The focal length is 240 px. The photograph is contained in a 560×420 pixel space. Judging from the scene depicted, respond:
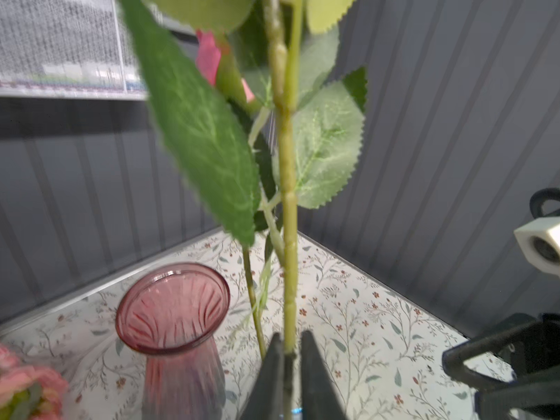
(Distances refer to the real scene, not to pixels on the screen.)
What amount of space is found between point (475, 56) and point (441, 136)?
0.444ft

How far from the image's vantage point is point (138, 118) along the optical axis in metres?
0.454

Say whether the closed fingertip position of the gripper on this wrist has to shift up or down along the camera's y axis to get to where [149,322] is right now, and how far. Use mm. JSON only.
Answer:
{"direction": "down", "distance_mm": 54}

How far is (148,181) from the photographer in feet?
1.698

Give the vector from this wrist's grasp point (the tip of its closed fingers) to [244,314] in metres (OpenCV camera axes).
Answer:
(-0.074, 0.145, 0.383)

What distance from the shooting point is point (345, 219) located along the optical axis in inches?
26.94

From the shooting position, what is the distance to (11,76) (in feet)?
0.873

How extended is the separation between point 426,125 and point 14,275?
806 mm

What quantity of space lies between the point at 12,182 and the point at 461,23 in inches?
30.54

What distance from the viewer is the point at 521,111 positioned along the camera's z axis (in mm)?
391

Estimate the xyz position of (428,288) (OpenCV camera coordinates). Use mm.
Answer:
(381, 188, 584)

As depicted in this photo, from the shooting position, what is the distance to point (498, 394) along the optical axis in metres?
0.133

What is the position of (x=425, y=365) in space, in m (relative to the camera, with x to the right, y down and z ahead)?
(0.279, 0.277, 0.436)

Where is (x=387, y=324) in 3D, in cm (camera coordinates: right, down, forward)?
(23.5, 23.3, 50.0)

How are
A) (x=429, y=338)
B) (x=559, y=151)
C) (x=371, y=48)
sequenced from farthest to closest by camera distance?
1. (x=371, y=48)
2. (x=429, y=338)
3. (x=559, y=151)

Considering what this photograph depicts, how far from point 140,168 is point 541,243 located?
58.5 centimetres

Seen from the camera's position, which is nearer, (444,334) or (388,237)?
(444,334)

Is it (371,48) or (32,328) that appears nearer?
(32,328)

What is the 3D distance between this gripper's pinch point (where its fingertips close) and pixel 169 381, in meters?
0.218

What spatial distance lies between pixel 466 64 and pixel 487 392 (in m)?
0.507

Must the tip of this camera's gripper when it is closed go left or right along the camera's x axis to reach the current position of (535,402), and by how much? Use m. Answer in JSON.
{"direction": "right", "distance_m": 0.141}

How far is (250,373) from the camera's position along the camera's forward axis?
15.34 inches

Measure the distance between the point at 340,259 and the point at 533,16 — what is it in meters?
0.570

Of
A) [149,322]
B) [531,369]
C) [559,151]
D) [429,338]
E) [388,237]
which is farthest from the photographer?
[388,237]

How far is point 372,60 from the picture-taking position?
0.523 meters

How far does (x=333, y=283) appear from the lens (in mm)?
578

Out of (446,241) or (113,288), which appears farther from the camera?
(446,241)
